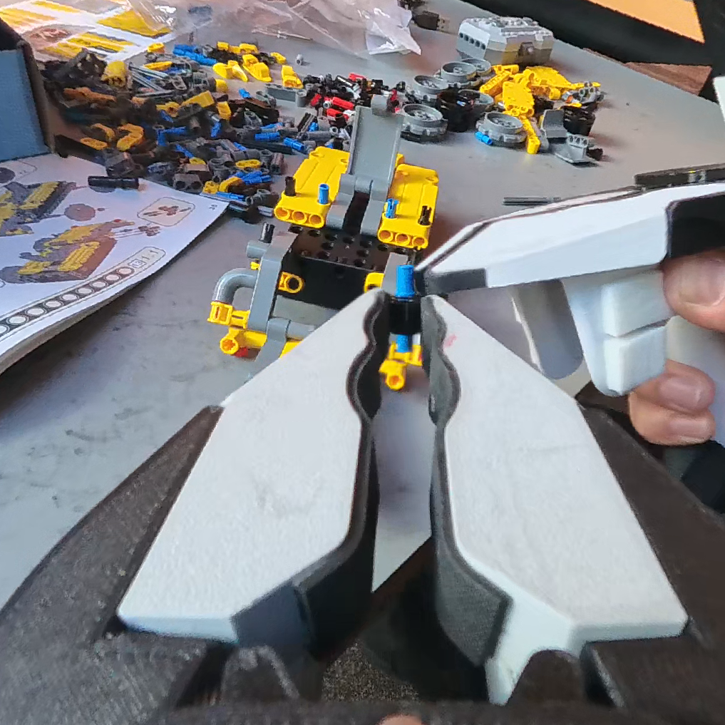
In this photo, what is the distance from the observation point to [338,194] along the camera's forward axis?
280 mm

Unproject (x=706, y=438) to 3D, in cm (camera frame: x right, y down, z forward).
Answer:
(12.5, 2.7, 19.9)

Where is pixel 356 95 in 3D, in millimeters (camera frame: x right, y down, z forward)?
(-3, -207, 441)

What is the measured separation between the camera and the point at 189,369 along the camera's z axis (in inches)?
9.13

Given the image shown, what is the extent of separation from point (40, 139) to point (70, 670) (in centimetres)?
33.4

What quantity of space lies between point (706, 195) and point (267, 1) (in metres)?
0.49

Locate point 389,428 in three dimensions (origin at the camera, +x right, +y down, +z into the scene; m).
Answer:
(0.012, 0.025, 0.223)

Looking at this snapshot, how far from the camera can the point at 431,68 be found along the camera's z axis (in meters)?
0.54

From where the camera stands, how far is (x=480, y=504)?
3.04 inches

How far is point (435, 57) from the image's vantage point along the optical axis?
22.40 inches

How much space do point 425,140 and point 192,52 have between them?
20.7 centimetres

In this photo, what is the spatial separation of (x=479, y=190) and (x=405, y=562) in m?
0.27

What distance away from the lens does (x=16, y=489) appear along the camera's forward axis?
188 millimetres

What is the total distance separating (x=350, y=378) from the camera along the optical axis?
0.10 metres

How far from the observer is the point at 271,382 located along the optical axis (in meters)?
0.10

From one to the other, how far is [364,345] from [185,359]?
14.3 cm

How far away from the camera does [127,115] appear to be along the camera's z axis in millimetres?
364
